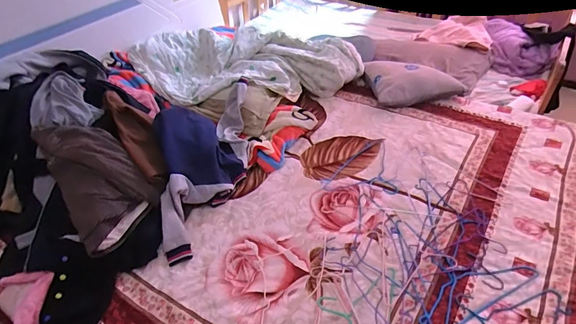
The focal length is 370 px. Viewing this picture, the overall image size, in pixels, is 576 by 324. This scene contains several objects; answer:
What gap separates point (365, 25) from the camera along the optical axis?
2.602 m

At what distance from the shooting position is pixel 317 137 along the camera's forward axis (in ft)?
5.272

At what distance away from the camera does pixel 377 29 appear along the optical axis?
8.218 feet

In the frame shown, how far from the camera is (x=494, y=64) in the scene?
212.4cm

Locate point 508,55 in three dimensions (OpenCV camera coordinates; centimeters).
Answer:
(124.9, -60.1, 210.6)

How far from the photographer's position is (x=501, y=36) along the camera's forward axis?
7.175 ft

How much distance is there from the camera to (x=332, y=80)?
5.926 feet

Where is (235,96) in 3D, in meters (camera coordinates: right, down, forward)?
(-0.223, -0.279, 1.592)

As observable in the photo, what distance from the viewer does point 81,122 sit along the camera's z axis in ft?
4.278

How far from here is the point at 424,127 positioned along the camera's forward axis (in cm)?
164.4

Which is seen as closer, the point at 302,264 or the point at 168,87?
the point at 302,264

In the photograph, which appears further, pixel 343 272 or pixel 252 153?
pixel 252 153

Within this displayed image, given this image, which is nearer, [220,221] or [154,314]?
[154,314]

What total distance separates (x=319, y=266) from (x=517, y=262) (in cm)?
59.6

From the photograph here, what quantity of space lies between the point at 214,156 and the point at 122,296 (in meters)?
0.521

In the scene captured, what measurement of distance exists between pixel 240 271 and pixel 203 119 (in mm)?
649

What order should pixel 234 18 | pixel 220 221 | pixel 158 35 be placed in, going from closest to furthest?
pixel 220 221 → pixel 158 35 → pixel 234 18

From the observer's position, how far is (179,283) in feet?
3.648

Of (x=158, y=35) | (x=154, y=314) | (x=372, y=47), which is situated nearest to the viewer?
(x=154, y=314)

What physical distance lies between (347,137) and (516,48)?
4.177 ft

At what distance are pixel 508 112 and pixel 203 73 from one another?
150.8cm

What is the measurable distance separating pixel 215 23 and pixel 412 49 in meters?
1.192

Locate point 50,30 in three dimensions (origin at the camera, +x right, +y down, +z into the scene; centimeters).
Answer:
(-117.9, -65.2, 184.9)
